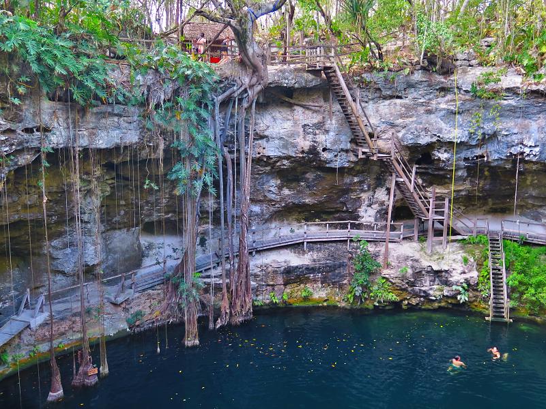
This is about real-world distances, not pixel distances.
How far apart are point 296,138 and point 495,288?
8894mm

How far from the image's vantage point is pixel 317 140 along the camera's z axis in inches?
685

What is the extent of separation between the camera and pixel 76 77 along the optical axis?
11340 millimetres

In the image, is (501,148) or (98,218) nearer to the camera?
(98,218)

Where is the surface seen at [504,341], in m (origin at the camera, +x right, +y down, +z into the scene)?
(7.08, 4.20, 13.85)

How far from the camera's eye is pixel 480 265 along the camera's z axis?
16444 mm

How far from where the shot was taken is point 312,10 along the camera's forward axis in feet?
61.0

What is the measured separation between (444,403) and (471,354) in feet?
8.72

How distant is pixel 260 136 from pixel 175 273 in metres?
5.96

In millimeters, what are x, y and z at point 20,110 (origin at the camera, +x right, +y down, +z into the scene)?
(-6416, -2388, 11238)

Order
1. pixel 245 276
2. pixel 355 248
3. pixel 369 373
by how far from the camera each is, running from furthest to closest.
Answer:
pixel 355 248
pixel 245 276
pixel 369 373

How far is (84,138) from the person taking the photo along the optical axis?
12.7 meters

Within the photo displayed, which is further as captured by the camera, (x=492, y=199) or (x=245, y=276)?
(x=492, y=199)

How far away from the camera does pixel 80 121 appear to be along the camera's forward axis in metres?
12.4

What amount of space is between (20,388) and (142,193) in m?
7.10

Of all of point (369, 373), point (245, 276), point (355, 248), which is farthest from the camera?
point (355, 248)

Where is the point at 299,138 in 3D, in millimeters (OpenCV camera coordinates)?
(1034, -2537, 17263)

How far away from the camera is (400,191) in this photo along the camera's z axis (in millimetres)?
17588

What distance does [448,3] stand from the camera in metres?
19.8

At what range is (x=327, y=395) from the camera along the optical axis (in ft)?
37.0

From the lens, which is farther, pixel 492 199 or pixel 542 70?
pixel 492 199

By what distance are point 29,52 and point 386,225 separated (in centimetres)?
1401

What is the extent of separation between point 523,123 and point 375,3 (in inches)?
314
